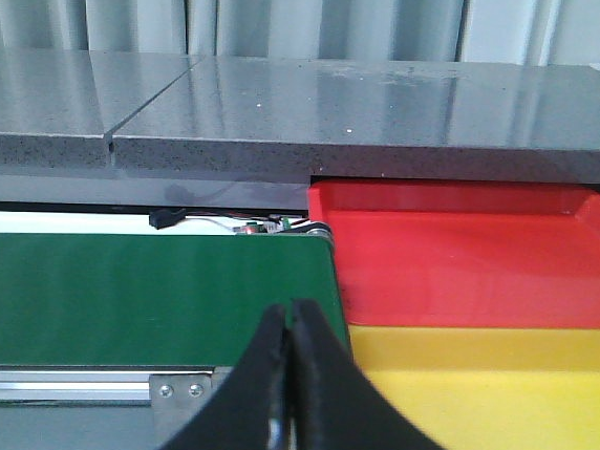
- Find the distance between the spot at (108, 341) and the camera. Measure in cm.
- 29.5 centimeters.
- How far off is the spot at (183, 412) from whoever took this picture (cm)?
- 28.7 centimeters.
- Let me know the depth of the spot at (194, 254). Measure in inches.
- 15.1 inches.
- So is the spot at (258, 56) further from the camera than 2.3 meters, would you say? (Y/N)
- N.
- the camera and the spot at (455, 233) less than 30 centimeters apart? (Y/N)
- N.
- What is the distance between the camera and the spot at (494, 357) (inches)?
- 15.1 inches.
